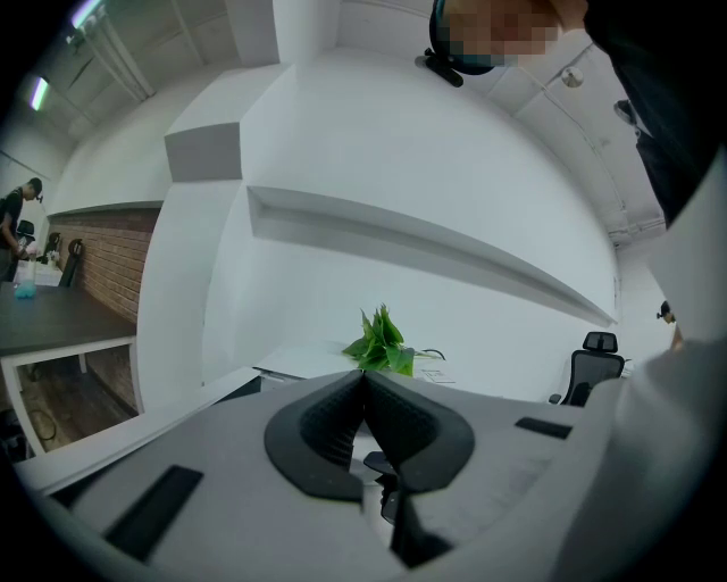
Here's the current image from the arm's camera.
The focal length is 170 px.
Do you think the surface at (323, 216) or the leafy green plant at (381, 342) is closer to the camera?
leafy green plant at (381, 342)
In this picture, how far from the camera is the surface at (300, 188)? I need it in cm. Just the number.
51.4
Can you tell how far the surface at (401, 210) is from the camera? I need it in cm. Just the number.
56.2
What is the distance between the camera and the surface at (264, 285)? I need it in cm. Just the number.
63.0
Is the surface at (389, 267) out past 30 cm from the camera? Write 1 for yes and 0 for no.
1
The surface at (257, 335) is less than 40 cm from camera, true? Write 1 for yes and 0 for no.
0
